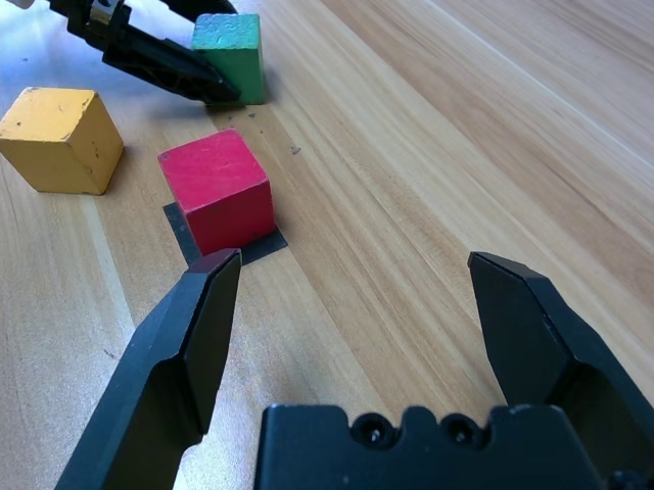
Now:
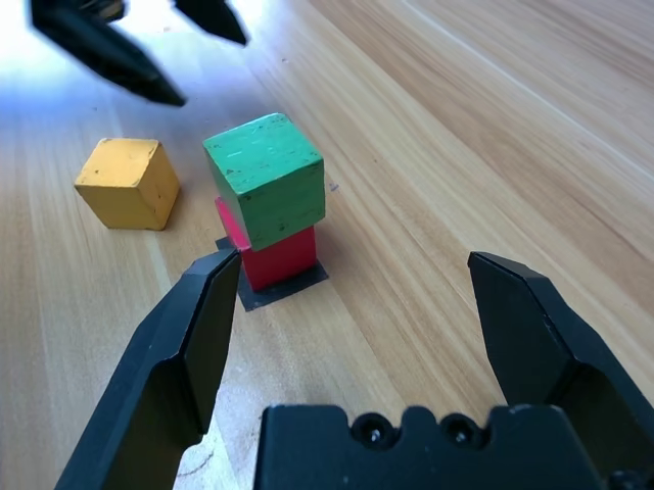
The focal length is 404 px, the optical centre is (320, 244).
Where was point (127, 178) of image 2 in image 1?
[55, 131]
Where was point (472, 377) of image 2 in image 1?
[440, 349]
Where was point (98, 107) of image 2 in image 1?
[29, 58]
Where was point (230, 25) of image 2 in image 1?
out of view
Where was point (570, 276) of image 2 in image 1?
[542, 243]
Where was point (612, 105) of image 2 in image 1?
[583, 72]
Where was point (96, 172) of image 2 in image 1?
[18, 124]
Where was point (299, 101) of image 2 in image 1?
hidden
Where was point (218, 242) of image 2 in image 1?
[165, 208]
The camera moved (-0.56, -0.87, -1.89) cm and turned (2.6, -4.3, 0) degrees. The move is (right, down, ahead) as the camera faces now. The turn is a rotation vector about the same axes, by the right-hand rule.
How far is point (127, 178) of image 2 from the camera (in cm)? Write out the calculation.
In image 1: (55, 131)
Lens distortion: small
With the camera's turn undone = (55, 131) rotated by (-2.6, 4.3, 0) degrees = (99, 155)
Disparity in x = 99 − 127 = -28 px
Pixels from centre = 99 − 320 = -221 px
Depth = (focal length × move right − pixels from centre × move ahead) ÷ disparity = (404 × (-0.56) − (-221) × (-1.89)) ÷ (-28) = (-226.24 − 417.69) ÷ (-28) = -643.93 ÷ (-28) = 23.0 cm
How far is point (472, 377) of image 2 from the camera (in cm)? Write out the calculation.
In image 1: (440, 349)
Lens distortion: small
With the camera's turn undone = (440, 349) rotated by (-2.6, 4.3, 0) degrees = (476, 372)
Disparity in y = 372 − 377 = -5 px, too small to triangulate
Depth ≈ 19.2 cm
